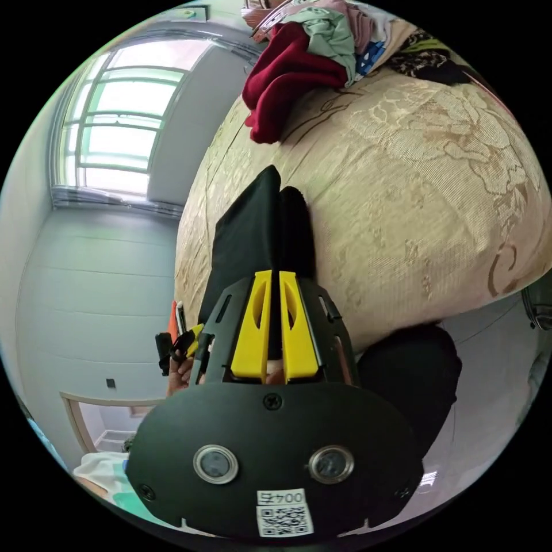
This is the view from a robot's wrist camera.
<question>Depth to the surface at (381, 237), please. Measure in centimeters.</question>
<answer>roughly 18.6 cm</answer>
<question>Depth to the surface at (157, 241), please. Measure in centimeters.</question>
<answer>roughly 263.9 cm</answer>
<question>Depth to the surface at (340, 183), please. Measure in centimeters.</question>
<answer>roughly 24.5 cm</answer>
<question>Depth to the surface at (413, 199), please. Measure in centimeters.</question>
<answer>roughly 15.0 cm</answer>
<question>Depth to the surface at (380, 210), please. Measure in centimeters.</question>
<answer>roughly 18.7 cm</answer>
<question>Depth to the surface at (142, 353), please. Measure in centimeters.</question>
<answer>roughly 188.6 cm</answer>
